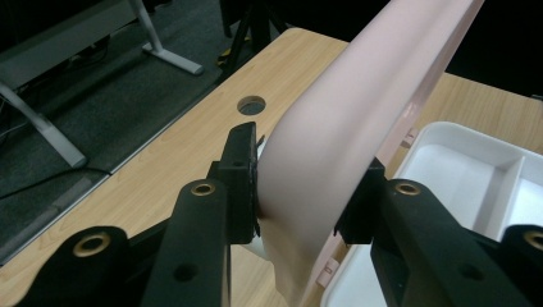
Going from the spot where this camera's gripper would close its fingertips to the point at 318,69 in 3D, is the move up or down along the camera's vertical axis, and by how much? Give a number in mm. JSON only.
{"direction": "up", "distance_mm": 154}

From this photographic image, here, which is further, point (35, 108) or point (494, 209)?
point (35, 108)

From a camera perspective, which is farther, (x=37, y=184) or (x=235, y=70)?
(x=235, y=70)

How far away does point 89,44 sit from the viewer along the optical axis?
146.0 cm

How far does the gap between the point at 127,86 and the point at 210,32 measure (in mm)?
666

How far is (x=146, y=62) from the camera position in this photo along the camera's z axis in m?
1.730

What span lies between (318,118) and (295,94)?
1.387ft

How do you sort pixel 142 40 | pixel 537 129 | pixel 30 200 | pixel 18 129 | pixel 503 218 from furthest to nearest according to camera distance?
pixel 142 40 → pixel 18 129 → pixel 30 200 → pixel 537 129 → pixel 503 218

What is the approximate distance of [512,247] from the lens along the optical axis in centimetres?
6.3

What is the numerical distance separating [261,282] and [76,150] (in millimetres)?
1346

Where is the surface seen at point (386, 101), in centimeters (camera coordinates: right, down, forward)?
(3.3, -1.5, 7.9)

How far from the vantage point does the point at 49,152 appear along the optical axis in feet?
4.377

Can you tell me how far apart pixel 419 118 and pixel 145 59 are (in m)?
1.758

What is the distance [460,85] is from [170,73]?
1.530 m

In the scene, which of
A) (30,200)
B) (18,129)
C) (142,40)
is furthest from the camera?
(142,40)

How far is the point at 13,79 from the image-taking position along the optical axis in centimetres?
125.5

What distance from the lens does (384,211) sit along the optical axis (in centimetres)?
7.7

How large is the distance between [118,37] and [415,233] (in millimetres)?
2329

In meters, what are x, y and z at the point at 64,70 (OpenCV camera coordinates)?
(-1.299, -0.520, 1.729)

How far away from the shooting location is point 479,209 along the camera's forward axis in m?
0.231

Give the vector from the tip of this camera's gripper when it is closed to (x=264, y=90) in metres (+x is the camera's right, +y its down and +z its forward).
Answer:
(-0.018, -0.110, 0.395)

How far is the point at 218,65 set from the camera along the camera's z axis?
164.1 centimetres

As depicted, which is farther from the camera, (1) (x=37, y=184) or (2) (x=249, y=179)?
(1) (x=37, y=184)

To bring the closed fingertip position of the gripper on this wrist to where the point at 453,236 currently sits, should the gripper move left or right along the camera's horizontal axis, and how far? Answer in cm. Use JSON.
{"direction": "right", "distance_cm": 3.5}

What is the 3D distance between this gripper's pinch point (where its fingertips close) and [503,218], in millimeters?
211

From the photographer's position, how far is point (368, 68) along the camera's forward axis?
0.085m

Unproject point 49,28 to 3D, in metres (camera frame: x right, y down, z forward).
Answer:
(-1.075, -0.605, 1.333)
